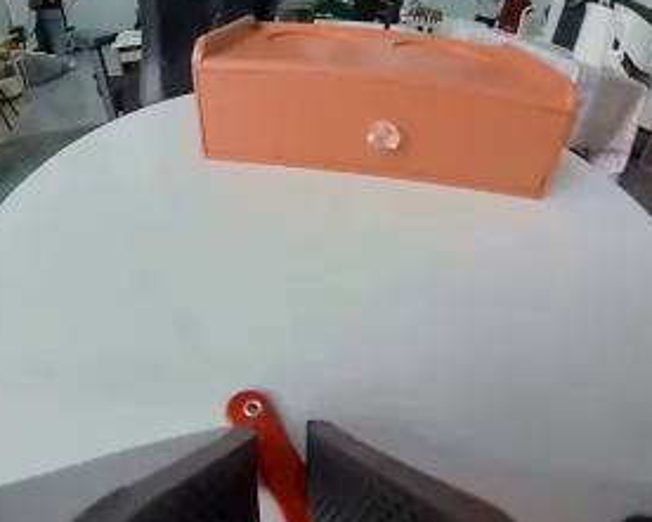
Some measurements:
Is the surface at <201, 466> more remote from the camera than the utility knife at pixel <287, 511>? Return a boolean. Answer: false
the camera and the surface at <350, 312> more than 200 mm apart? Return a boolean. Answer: false
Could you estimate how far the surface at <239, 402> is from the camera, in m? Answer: 0.118 m
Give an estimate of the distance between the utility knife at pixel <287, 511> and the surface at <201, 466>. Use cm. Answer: 4.7 cm
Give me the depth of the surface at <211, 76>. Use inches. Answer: 7.8 in
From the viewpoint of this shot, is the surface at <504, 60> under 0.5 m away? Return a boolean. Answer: true
